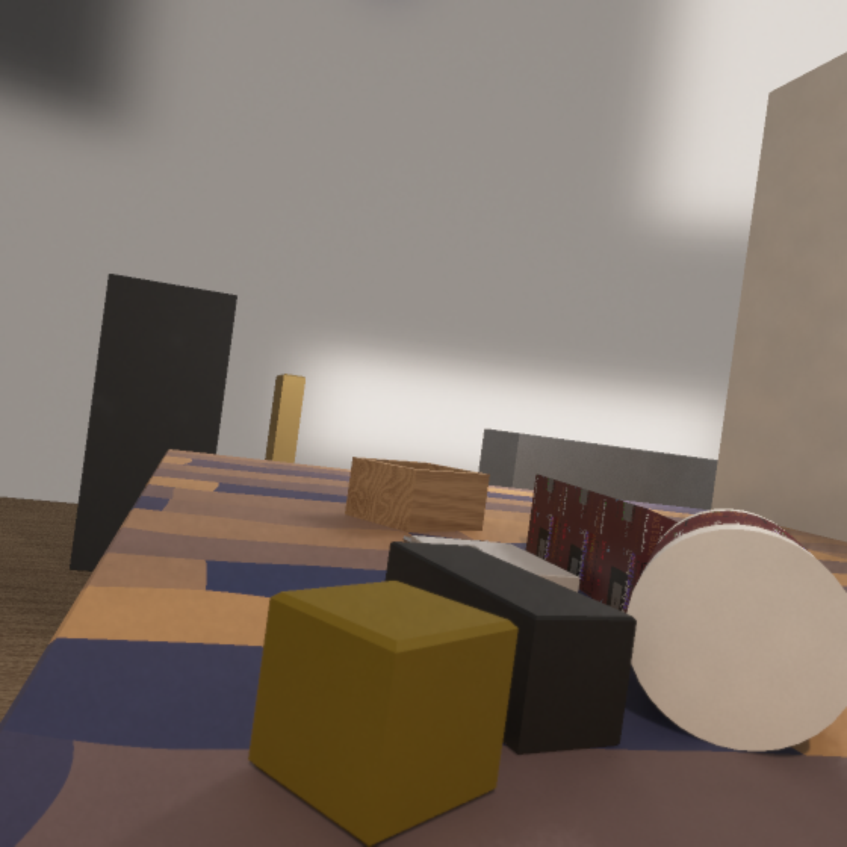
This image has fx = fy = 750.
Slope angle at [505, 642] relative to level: 90 degrees
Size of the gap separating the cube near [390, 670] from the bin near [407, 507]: 0.295 metres
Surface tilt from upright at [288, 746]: 0 degrees
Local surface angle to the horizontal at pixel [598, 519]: 90 degrees
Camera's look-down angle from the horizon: 0 degrees
